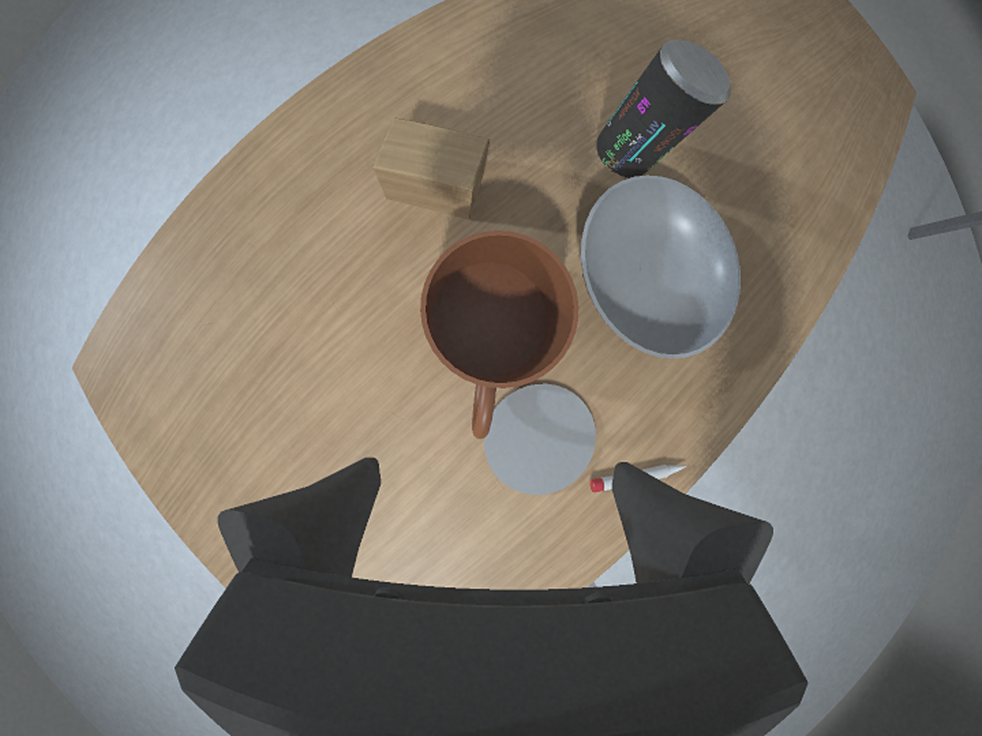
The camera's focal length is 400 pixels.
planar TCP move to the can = 10.5 centimeters to the right, 16.1 centimeters up.
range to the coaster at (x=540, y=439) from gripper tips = 19.5 centimeters.
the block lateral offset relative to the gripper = 4.4 centimeters to the left.
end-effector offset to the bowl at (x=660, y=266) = 13.6 centimeters to the right, 5.2 centimeters up, 22.4 centimeters forward.
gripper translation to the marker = 13.2 centimeters to the right, 11.1 centimeters down, 17.2 centimeters forward.
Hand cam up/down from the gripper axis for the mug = Up.
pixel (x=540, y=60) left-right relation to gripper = Right.
